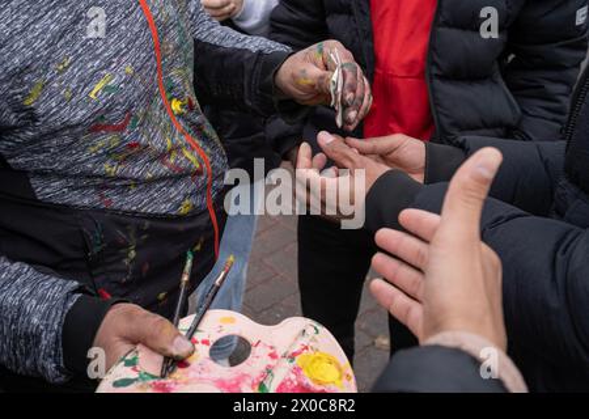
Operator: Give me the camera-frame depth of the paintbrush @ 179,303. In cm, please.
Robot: 88.1 centimeters
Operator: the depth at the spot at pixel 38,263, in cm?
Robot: 87.6 centimeters
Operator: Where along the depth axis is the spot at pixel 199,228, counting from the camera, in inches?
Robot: 38.9 inches
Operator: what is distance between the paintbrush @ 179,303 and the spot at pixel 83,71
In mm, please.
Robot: 238 millimeters
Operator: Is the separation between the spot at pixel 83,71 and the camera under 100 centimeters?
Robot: Yep
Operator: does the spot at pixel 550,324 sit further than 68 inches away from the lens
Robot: Nope
